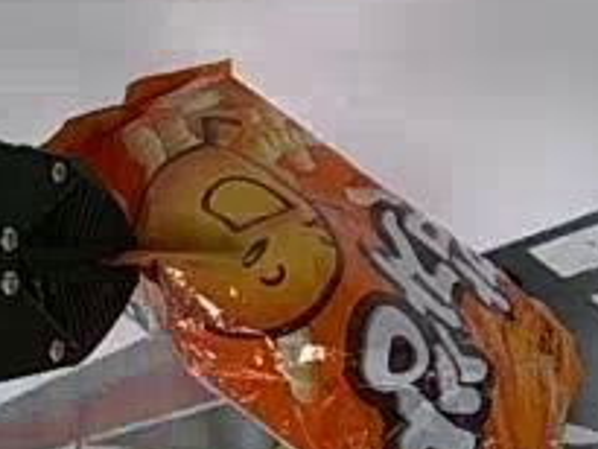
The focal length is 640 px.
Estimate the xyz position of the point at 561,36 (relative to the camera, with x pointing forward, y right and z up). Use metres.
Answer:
(0.323, 0.135, 0.097)

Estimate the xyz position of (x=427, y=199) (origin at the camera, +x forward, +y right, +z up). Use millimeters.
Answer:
(467, 95, 18)

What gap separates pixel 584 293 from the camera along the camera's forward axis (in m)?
2.804

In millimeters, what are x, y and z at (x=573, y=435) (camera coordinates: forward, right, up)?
(6733, 3039, -2347)

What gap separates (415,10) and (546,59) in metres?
0.085

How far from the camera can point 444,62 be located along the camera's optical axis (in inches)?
13.30

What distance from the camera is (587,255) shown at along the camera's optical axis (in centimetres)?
242.5

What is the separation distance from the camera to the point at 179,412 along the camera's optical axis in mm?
4321

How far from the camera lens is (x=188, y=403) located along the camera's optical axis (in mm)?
4166

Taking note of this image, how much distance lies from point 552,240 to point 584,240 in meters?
0.129

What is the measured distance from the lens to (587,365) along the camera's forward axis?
13.095 ft

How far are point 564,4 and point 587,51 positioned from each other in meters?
0.041

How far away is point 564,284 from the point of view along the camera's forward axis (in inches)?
105.96

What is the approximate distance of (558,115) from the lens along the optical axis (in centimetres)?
38.0

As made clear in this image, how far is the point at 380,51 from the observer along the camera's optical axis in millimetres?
330
